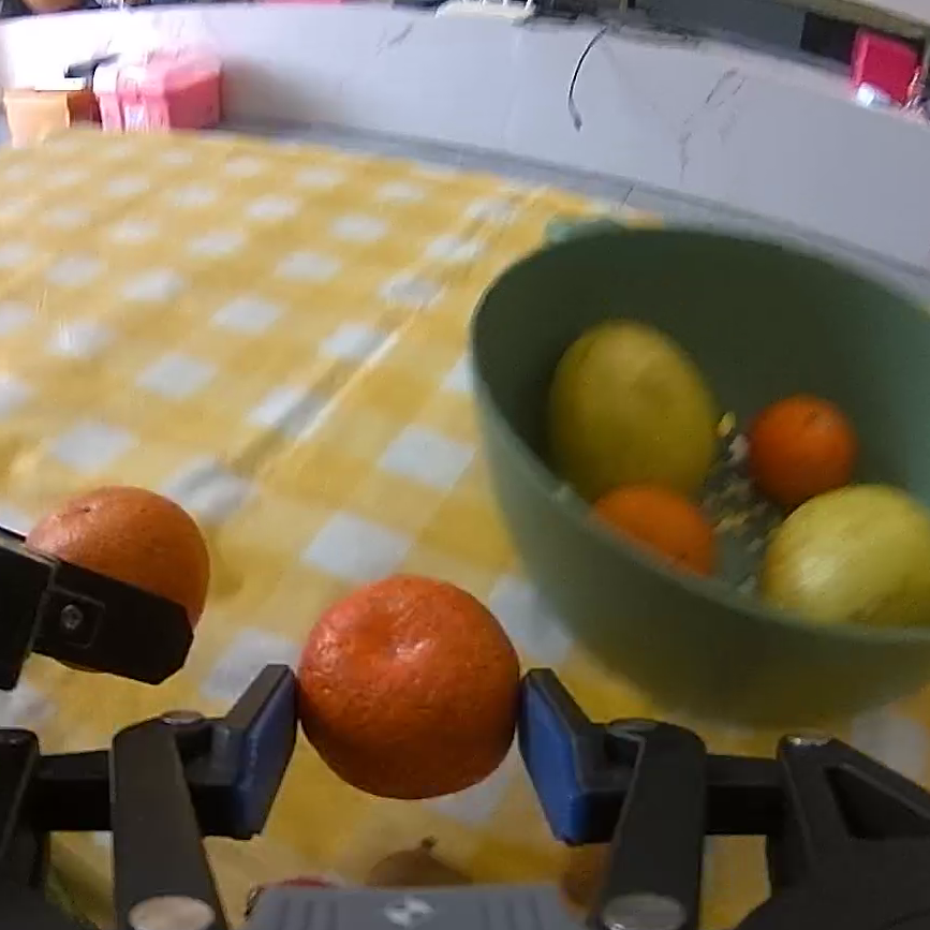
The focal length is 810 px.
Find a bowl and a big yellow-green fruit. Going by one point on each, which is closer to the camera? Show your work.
Bowl: at (776, 322), depth ≈ 29.1 cm
Big yellow-green fruit: at (633, 414), depth ≈ 24.5 cm
Compare the depths: 24.5 < 29.1
Answer: big yellow-green fruit
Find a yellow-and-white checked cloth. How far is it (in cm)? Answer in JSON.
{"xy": [234, 326], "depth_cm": 37.7}
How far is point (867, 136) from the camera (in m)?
1.271
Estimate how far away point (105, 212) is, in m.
0.486
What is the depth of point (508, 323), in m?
0.253
